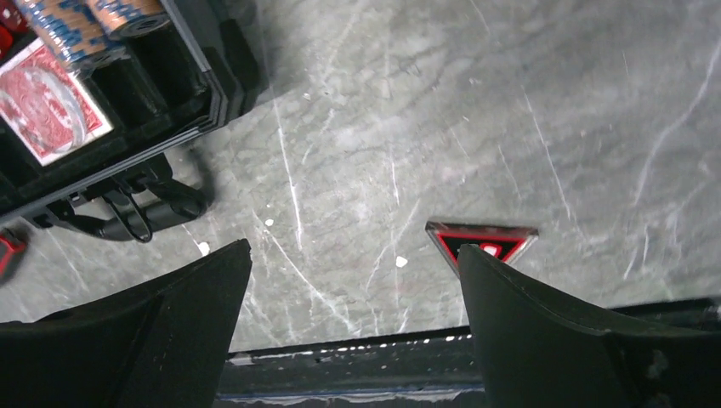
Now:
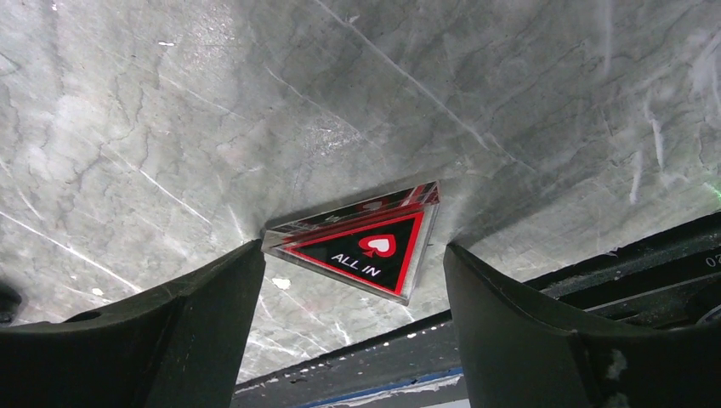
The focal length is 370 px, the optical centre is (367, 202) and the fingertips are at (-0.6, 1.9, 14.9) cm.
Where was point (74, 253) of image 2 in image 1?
[291, 191]
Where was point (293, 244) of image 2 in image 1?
[443, 233]
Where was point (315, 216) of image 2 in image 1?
[460, 223]
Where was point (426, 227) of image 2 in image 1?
[518, 251]
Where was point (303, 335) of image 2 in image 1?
[374, 312]
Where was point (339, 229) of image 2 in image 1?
[474, 234]
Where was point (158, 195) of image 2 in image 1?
[387, 177]
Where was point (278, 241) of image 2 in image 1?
[434, 229]
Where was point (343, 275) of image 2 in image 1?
[453, 267]
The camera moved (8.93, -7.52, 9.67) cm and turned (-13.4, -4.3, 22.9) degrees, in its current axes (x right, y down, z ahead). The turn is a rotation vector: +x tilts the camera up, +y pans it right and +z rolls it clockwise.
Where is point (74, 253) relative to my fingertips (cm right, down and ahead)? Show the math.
Same point in image 1: (291, 191)
Lens distortion: small
Without the rotation = (291, 191) rotated by (13.4, 4.3, -22.9) degrees = (302, 131)
Disparity in x = 302 - 74 = 228 px
Pixels from centre = 302 - 367 = -65 px
Depth = (focal length * move right - pixels from centre * move ahead) / disparity = (370 * 8.93 - (-65) * 9.67) / 228 = (3304.1 - (-628.55)) / 228 = 3932.65 / 228 = 17.2 cm
Right of the camera: about -13.8 cm
Down from the camera: about 2.4 cm
Offset = (right, down, depth) - fingertips = (-13.8, 2.4, 17.2) - (-0.6, 1.9, 14.9) = (-13.2, 0.5, 2.3) cm
Between the fingers? no
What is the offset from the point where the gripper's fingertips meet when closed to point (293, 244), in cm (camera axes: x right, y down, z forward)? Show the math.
Same point in image 1: (443, 233)
Lens distortion: small
Without the rotation = (443, 233) rotated by (13.4, 4.3, -22.9) degrees = (462, 109)
Disparity in x = 462 - 293 = 169 px
Pixels from centre = 462 - 367 = 95 px
Depth = (focal length * move right - pixels from centre * move ahead) / disparity = (370 * 8.93 - 95 * 9.67) / 169 = (3304.1 - 918.65) / 169 = 2385.45 / 169 = 14.1 cm
Right of the camera = (x - centre x) * depth / focal length = (293 - 367) * 14.1 / 370 = -2.8 cm
Down from the camera = (y - centre y) * depth / focal length = (244 - 202) * 14.1 / 370 = 1.6 cm
Offset = (right, down, depth) - fingertips = (-2.8, 1.6, 14.1) - (-0.6, 1.9, 14.9) = (-2.2, -0.3, -0.8) cm
Between the fingers? maybe
